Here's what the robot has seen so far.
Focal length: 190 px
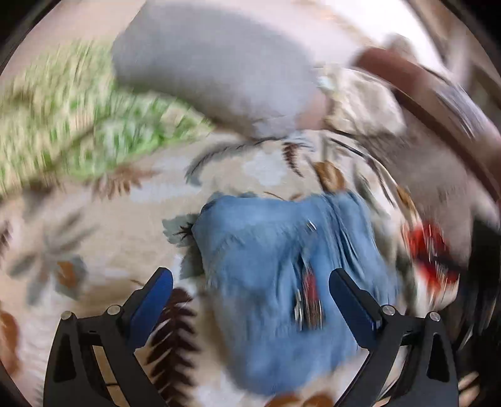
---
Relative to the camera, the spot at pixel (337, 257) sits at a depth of 19.3 centimeters.
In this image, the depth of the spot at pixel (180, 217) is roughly 25.2 centimeters.
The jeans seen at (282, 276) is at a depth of 16.3 centimeters.
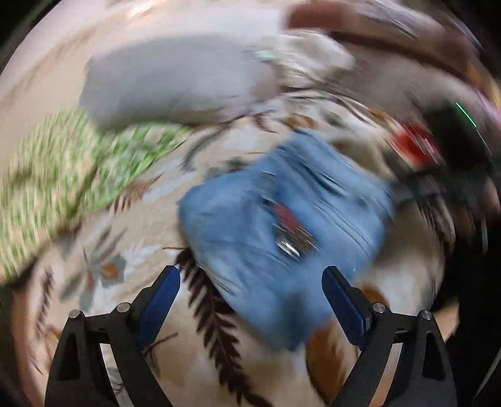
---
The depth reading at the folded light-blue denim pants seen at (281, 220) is 17.9 centimeters.
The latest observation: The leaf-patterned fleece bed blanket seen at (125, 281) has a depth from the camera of 20.4 centimeters.
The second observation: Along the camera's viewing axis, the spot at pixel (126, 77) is 34.6 centimeters out.
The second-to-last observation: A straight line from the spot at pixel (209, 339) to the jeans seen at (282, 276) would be 10.0 centimeters long.
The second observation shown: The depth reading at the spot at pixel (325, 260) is 15.0 centimeters.
